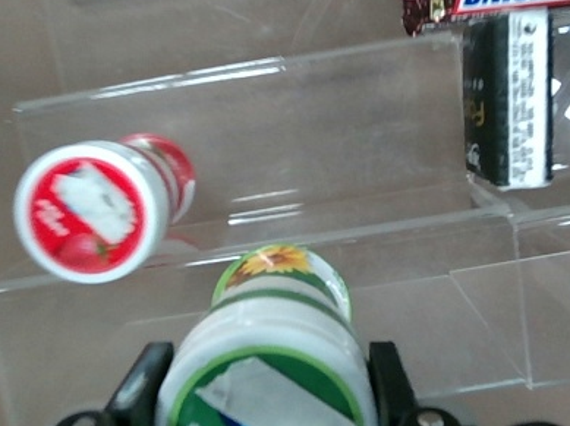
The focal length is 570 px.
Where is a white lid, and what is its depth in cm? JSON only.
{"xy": [91, 201], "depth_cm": 21.2}
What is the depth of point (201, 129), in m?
0.378
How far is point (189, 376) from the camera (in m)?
0.126
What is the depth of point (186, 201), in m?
0.280
